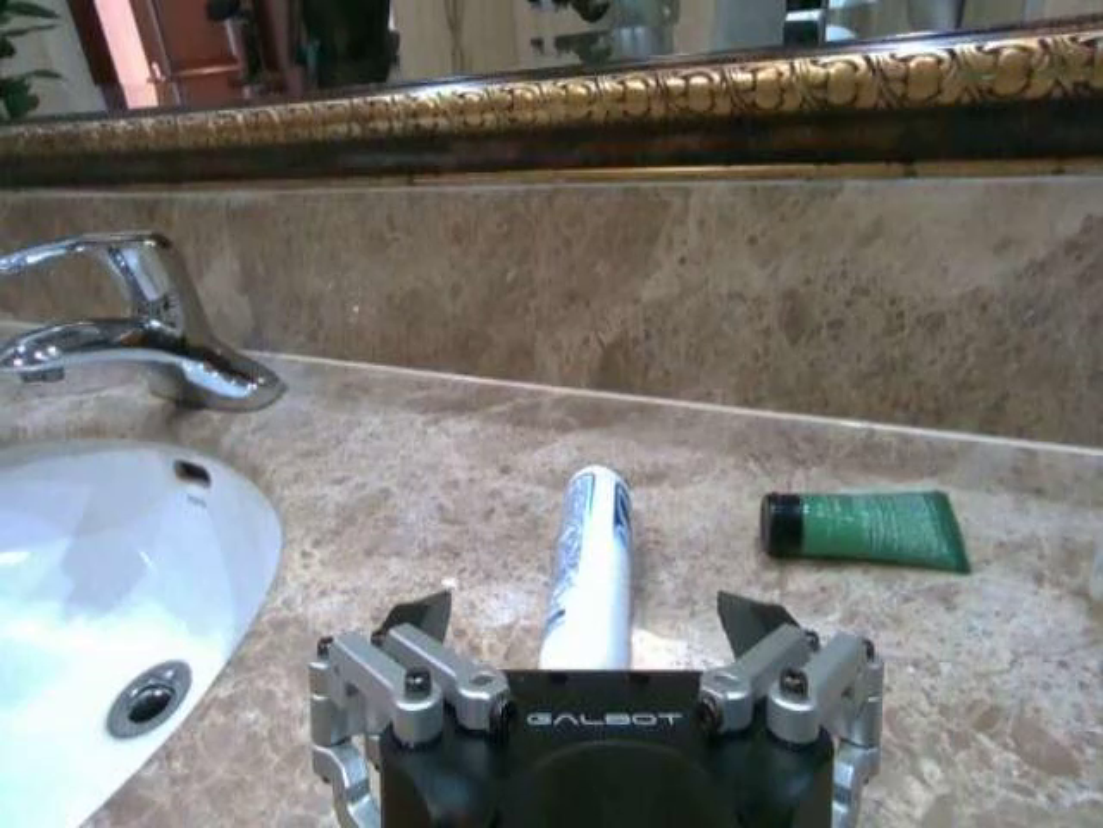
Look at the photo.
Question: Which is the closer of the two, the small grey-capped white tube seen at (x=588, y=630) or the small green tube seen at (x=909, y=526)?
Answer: small grey-capped white tube

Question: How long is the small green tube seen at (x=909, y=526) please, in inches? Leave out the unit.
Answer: 4.0

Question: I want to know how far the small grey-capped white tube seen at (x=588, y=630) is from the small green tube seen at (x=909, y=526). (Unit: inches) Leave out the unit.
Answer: 7.0

